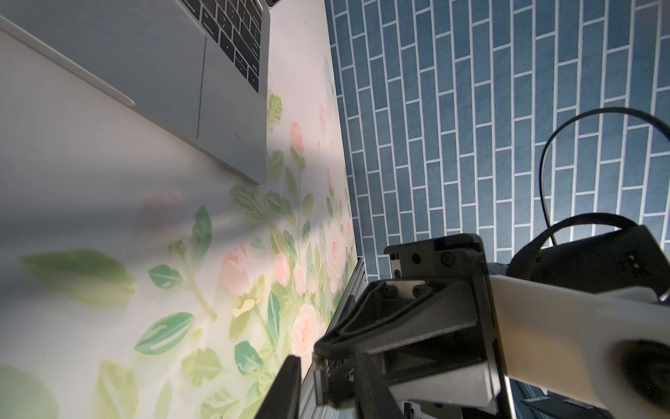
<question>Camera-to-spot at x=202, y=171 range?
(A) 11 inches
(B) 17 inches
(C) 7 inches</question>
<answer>C</answer>
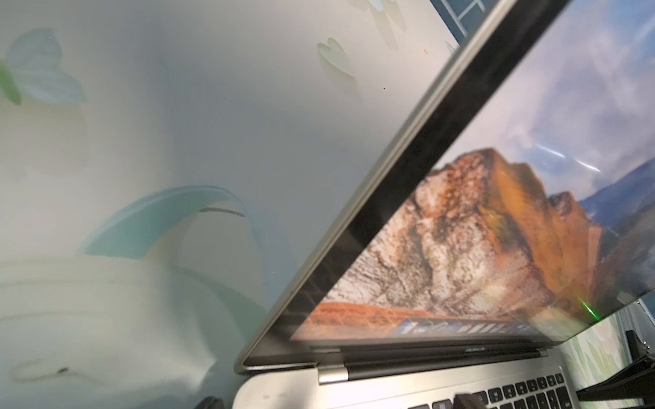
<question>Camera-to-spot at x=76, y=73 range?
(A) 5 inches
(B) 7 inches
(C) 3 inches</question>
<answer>A</answer>
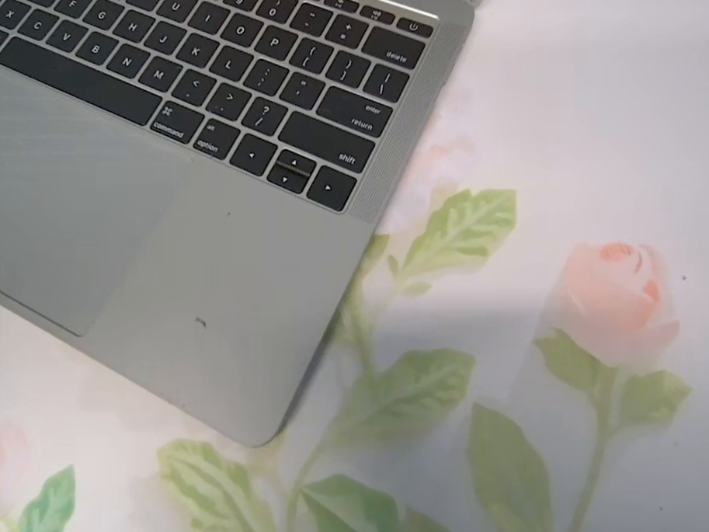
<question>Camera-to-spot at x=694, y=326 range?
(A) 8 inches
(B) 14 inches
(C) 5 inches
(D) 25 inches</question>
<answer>A</answer>
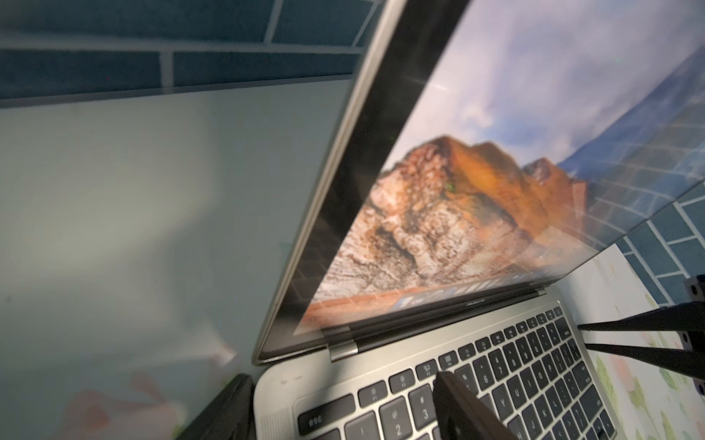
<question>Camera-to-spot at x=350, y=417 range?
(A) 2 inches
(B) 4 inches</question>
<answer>B</answer>
